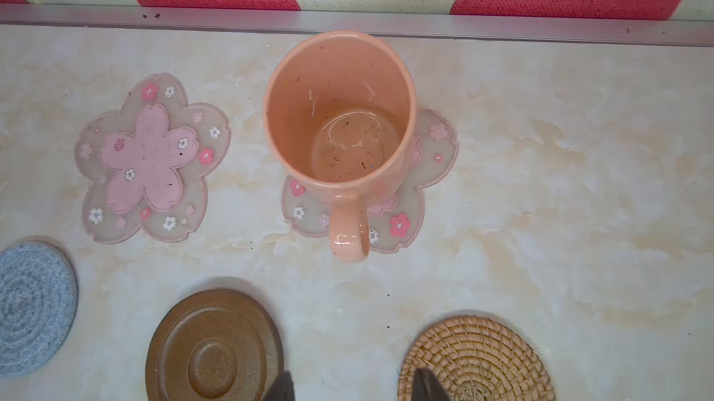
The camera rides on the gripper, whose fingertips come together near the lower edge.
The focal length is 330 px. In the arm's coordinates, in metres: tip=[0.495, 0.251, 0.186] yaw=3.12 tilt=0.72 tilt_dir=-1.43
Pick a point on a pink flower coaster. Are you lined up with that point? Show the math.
Pink flower coaster: at (436, 147)
Where the gripper would land if lowered vertically: (379, 324)
Error right in the picture ≈ 0.050 m
Error up in the picture ≈ 0.131 m
Picture right, in the arm's axes = (cos(yaw), sin(yaw)) = (cos(3.12), sin(3.12)) = (-1.000, 0.022)
Picture up, in the arm's axes = (-sin(yaw), cos(yaw)) = (-0.022, -1.000)
Move = error right × picture right + error up × picture up = 0.050 × (-1.000, 0.022) + 0.131 × (-0.022, -1.000) = (-0.053, -0.130) m
Target = tip + move = (0.495, 0.251) + (-0.053, -0.130) = (0.442, 0.121) m
Distance to move = √((-0.053)² + (-0.130)²) = 0.140 m
Lined up (within 0.02 m)? 0.140 ≥ 0.02, so no
